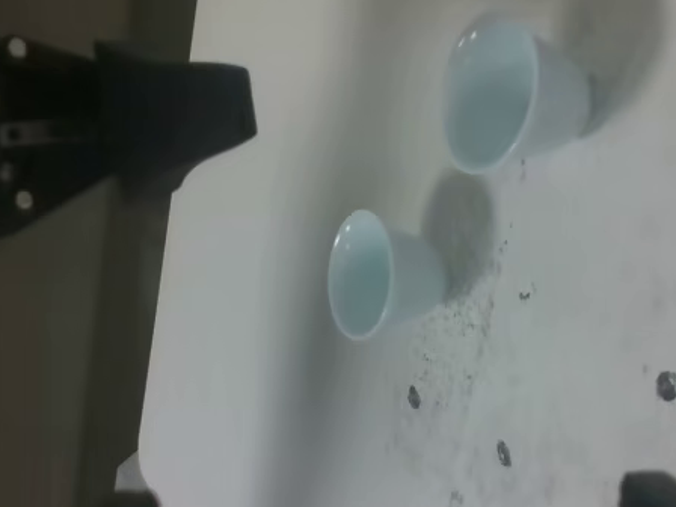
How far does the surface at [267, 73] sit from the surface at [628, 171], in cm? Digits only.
34.6
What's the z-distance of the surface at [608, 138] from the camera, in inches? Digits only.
13.0
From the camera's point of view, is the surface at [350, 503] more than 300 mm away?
yes
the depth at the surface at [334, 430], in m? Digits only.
0.508
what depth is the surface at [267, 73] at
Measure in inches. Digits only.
24.4
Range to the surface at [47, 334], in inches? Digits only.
69.9
